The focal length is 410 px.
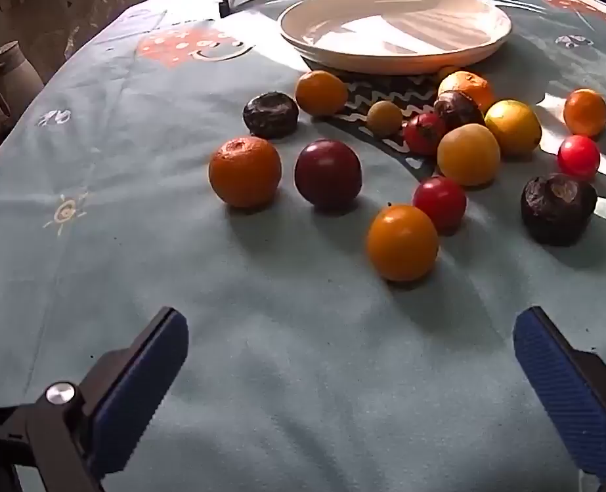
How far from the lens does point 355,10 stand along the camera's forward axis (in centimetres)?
45.4

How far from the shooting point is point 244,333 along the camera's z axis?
0.635ft

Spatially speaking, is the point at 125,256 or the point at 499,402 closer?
the point at 499,402

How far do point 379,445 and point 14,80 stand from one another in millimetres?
1136

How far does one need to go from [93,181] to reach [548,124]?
37.2cm

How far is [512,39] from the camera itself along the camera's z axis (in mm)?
375

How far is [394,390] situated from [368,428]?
2.0 cm

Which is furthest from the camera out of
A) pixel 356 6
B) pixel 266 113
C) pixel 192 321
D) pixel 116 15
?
pixel 116 15

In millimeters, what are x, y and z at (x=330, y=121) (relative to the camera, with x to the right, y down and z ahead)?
(21, -98, 308)

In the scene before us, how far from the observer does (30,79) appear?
2.720ft

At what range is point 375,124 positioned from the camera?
0.277m

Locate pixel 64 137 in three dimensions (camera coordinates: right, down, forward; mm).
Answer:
(-248, -101, 350)

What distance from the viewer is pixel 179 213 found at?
0.852 ft

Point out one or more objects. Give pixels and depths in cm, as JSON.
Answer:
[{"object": "white plate", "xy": [396, 29], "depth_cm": 40.9}, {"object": "white jug", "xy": [12, 74], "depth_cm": 78.6}, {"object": "dark red plum", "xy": [328, 174], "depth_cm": 22.2}]

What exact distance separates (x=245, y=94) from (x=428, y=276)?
0.246m

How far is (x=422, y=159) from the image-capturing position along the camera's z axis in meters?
0.259

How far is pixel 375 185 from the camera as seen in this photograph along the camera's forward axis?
0.824ft

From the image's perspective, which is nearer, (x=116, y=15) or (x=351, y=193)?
(x=351, y=193)
